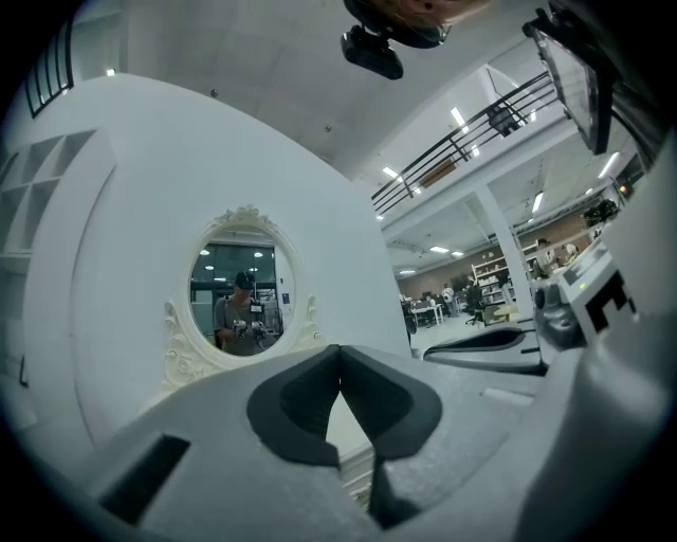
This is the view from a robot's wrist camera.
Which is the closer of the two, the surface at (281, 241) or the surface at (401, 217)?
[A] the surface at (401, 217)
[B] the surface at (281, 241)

B

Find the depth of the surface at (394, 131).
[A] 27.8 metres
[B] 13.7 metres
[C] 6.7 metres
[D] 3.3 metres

D

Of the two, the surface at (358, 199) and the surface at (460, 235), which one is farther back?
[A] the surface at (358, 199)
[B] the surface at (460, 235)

B

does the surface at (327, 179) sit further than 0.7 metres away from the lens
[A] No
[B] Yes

B

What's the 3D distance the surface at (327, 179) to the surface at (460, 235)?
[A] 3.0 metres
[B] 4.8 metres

B

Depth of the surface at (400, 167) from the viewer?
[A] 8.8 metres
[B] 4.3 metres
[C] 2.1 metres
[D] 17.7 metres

B

